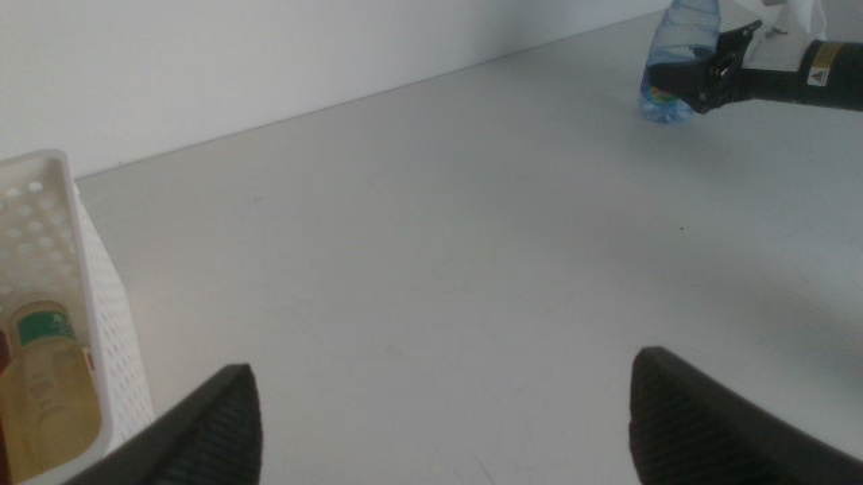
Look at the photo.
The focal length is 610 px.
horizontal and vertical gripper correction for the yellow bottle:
Left by 9 inches, down by 6 inches.
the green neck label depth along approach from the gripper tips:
11 inches.
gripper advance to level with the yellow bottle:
8 inches.
